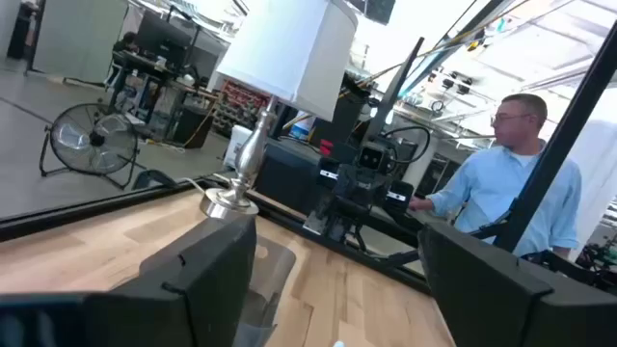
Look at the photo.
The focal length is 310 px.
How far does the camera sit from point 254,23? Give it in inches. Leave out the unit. 19.8
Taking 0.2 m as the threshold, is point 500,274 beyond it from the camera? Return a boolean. false
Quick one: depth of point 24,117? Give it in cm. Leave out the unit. 270.2
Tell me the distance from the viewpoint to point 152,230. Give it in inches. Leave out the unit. 17.1
